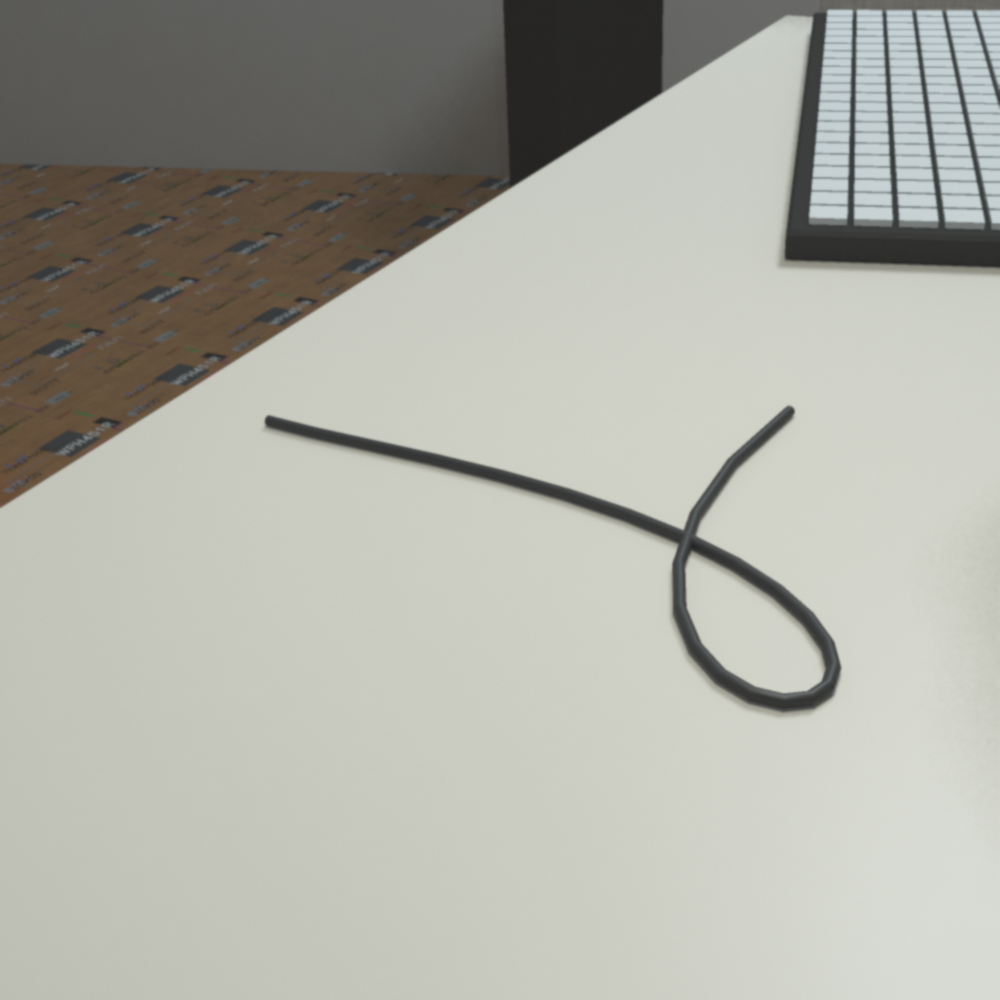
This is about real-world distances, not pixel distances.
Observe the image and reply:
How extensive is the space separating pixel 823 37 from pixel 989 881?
734 mm

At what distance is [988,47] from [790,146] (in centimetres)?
18.8

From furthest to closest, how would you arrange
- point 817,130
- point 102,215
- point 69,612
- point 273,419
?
1. point 102,215
2. point 817,130
3. point 273,419
4. point 69,612

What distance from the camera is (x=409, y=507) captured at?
1.592 feet

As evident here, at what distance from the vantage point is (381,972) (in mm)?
316

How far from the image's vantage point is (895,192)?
2.267 ft

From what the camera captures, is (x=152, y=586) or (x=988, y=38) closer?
(x=152, y=586)

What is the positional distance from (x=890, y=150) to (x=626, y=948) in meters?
0.530

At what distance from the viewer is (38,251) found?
138.50 inches

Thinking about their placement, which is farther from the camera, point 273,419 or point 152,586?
point 273,419

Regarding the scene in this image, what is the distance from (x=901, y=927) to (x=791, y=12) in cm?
348.9

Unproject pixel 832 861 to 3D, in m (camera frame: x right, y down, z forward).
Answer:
(0.074, 0.081, 0.339)

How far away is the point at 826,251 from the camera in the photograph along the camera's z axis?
2.145 ft

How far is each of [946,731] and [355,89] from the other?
3.662 m

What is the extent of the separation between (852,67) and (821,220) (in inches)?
10.81

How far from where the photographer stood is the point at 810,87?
85.4 centimetres

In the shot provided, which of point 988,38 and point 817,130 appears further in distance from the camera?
point 988,38

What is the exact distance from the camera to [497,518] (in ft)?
1.565

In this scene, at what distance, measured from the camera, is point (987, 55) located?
900 mm

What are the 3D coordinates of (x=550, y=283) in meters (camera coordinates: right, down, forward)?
(0.022, -0.092, 0.649)

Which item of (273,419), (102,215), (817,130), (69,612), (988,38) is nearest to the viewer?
(69,612)

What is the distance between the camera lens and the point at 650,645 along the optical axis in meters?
0.414

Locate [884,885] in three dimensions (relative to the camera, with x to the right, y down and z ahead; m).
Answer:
(0.084, 0.084, 0.332)
